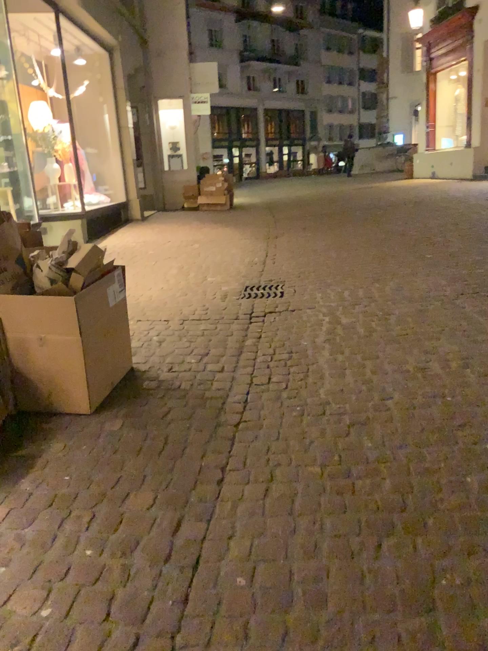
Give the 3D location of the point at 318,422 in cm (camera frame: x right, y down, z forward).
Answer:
(35, 48, 249)

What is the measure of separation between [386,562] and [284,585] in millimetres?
317

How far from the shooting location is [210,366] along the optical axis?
10.5 feet

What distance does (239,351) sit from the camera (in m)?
3.40

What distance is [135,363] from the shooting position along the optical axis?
330cm

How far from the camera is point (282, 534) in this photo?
183 centimetres

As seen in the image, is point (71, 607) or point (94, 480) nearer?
point (71, 607)

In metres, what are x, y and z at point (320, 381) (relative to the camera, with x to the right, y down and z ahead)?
(0.41, 0.34, 2.89)

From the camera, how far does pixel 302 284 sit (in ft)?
15.3

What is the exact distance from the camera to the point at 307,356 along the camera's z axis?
127 inches

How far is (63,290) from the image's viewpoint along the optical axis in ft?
8.59

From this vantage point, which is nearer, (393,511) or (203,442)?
(393,511)

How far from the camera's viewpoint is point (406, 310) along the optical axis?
3.77m

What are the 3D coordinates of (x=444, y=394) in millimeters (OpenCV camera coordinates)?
(963, 361, 2576)

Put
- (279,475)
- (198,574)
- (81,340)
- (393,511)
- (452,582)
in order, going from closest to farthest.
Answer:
(452,582) → (198,574) → (393,511) → (279,475) → (81,340)

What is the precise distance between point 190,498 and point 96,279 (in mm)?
1289

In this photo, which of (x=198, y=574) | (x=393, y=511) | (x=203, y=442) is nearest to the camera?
(x=198, y=574)

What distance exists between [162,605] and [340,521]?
635mm

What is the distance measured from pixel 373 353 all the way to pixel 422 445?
1.00m

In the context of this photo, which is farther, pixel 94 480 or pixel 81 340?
pixel 81 340

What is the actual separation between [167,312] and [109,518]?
91.2 inches

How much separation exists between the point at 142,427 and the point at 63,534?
736 mm

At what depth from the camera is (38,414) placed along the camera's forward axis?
2.75 m
